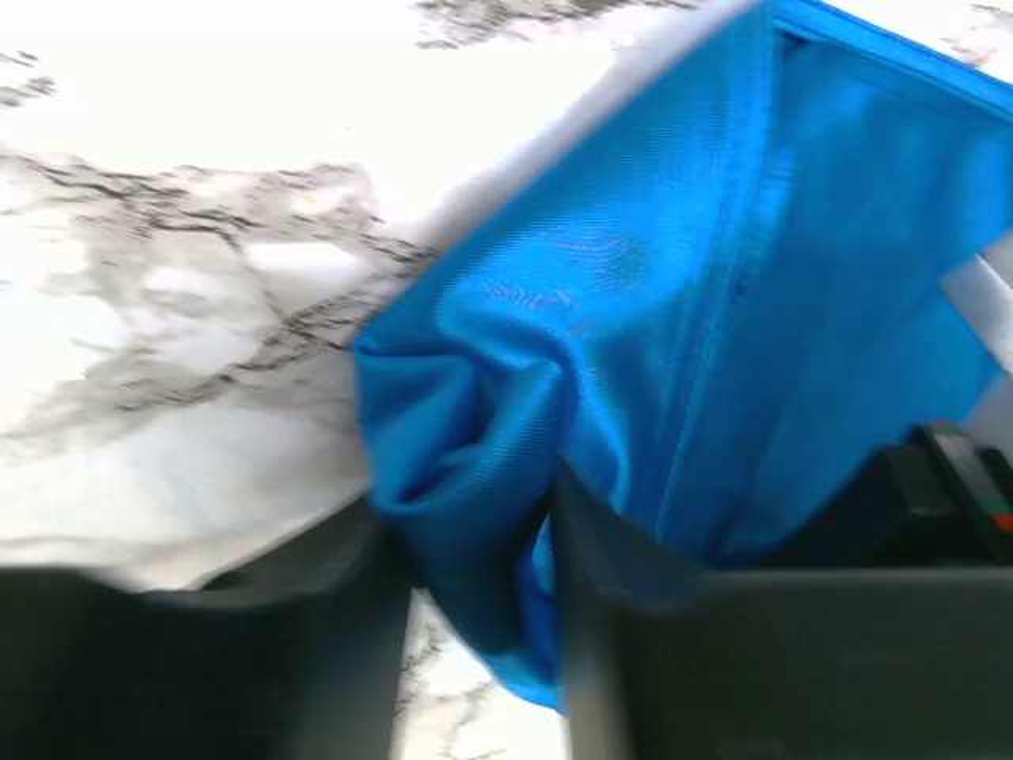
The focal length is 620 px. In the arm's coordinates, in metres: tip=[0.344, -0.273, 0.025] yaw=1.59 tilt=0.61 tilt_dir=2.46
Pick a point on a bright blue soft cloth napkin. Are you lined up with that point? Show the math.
Bright blue soft cloth napkin: at (705, 315)
Where the gripper would land if it went straight down: (484, 465)
Offset right in the picture ~ 0.064 m
Offset up in the picture ~ 0.029 m
Picture right, in the arm's axes = (cos(yaw), sin(yaw)) = (cos(1.59), sin(1.59)) = (-0.019, 1.000)
Picture up, in the arm's axes = (-sin(yaw), cos(yaw)) = (-1.000, -0.019)
Move = offset right * picture right + offset up * picture up = 0.064 * (-0.019, 1.000) + 0.029 * (-1.000, -0.019) = (-0.030, 0.063) m
Target = tip + move = (0.344, -0.273) + (-0.030, 0.063) = (0.314, -0.210) m
Distance to move = sqrt((-0.030)**2 + 0.063**2) = 0.070 m
Lined up (within 0.02 m)? 0.070 >= 0.02, so no
